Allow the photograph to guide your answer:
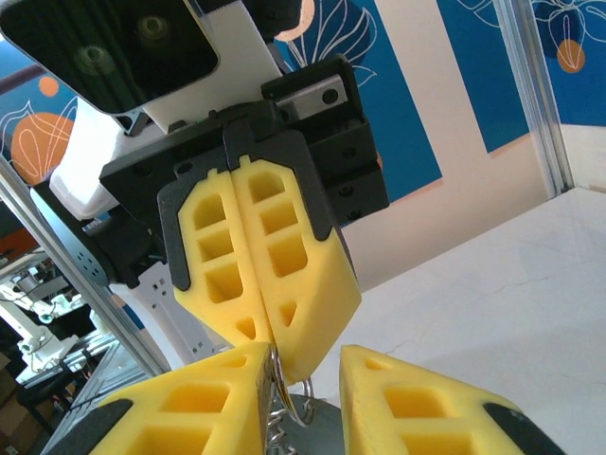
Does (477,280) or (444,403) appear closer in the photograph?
(444,403)

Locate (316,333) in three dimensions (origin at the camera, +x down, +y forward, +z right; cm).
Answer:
(2.8, 10.0, 0.4)

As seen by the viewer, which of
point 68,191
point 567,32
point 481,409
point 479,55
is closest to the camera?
point 481,409

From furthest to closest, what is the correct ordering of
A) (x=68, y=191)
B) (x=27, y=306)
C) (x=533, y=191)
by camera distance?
1. (x=27, y=306)
2. (x=533, y=191)
3. (x=68, y=191)

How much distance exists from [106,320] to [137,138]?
2.186 ft

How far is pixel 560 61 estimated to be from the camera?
0.680 metres

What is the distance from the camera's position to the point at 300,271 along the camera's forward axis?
100mm

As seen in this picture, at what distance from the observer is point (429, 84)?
742mm

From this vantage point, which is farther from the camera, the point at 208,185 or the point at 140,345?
the point at 140,345

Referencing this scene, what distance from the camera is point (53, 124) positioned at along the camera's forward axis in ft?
2.307

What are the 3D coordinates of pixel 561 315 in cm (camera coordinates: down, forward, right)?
(12.3, 51.5, 36.4)

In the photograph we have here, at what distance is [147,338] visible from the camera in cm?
85.2

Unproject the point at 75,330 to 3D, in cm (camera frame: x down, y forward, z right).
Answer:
(35.9, 129.0, -79.0)

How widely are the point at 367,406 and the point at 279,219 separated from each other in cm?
6.0

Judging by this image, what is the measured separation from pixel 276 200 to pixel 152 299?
0.381 meters

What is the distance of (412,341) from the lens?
1.985 ft

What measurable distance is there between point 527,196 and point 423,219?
247 millimetres

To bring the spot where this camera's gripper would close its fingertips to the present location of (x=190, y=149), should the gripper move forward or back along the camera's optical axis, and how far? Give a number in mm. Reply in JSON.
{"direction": "forward", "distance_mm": 38}

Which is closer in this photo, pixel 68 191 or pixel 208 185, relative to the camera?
pixel 208 185

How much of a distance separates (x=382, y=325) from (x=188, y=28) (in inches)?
25.40

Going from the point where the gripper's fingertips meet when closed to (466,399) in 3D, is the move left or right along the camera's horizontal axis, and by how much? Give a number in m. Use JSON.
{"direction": "right", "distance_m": 0.028}

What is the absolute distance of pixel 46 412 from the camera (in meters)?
1.635

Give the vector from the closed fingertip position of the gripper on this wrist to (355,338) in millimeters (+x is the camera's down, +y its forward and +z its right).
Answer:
(169, 585, 98)

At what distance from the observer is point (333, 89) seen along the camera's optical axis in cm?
13.8

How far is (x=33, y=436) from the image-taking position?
2.399 m

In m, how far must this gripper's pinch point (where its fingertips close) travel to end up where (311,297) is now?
0.016

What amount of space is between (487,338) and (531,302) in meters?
0.093
